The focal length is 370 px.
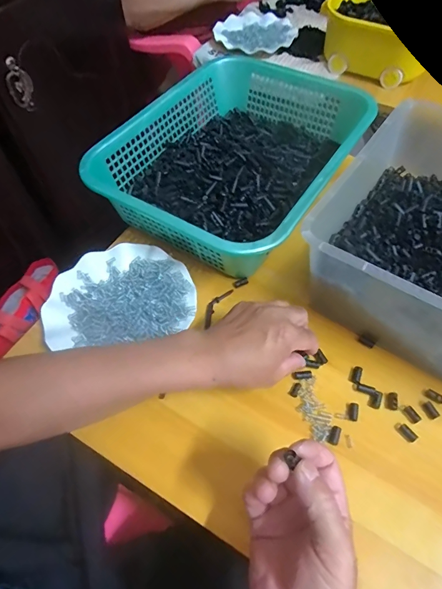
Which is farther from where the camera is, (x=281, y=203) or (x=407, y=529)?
(x=281, y=203)

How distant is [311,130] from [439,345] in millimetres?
420

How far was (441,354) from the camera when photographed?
418 millimetres

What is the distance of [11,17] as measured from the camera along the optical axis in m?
0.60

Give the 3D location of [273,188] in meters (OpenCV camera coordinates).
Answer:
(0.073, -0.148, 0.522)

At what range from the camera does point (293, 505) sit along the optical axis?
0.961 ft

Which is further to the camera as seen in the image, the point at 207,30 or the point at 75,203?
the point at 207,30

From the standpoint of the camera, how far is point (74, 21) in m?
0.73

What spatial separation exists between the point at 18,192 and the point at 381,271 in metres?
0.75

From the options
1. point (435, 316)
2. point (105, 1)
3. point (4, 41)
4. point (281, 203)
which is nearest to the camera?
point (435, 316)

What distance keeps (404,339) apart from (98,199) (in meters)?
0.76

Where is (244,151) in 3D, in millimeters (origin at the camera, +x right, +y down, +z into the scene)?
(36, -221, 575)

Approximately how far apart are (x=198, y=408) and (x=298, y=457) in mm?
163

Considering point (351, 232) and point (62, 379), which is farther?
point (351, 232)

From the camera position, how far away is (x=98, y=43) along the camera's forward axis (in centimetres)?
83.1

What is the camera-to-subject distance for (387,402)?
40.7 cm

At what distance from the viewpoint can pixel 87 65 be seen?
84.7cm

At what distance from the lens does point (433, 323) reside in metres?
0.43

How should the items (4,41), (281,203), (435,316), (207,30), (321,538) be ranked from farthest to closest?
(207,30), (4,41), (281,203), (435,316), (321,538)

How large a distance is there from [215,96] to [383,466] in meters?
0.62

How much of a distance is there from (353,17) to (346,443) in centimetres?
78.9

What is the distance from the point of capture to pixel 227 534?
345 millimetres

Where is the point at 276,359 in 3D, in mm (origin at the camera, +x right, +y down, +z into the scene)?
(54, 63, 361)
